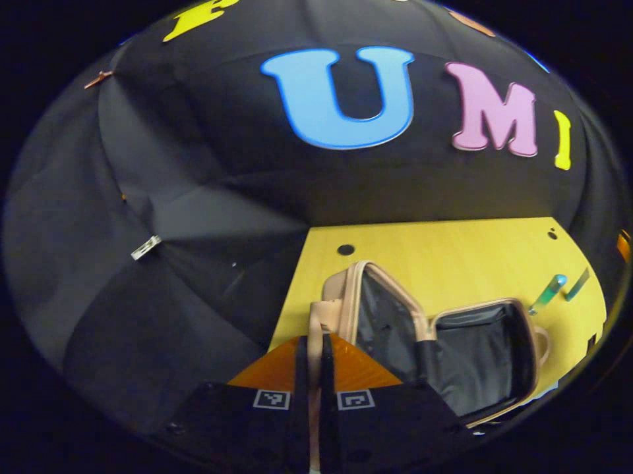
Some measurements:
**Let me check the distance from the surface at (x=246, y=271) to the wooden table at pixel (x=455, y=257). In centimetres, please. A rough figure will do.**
roughly 68 centimeters

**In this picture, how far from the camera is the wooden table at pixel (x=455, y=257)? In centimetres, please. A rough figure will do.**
It's roughly 53 centimeters from the lens.

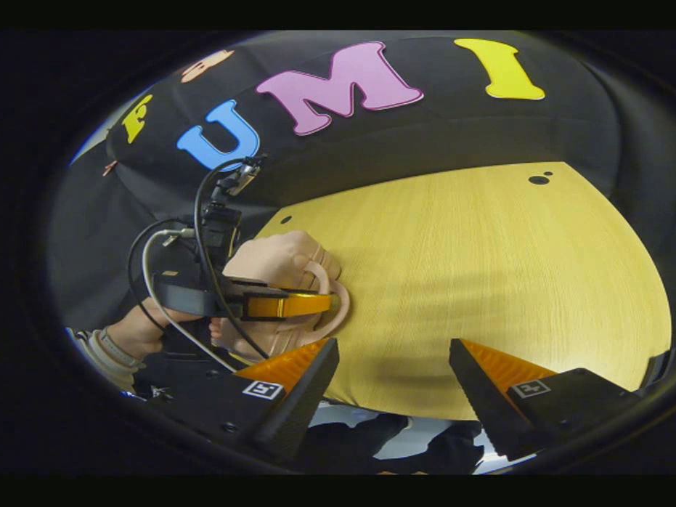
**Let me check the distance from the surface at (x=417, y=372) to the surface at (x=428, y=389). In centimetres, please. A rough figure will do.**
roughly 3 centimeters

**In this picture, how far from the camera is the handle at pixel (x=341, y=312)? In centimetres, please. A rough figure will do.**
It's roughly 35 centimeters from the lens.

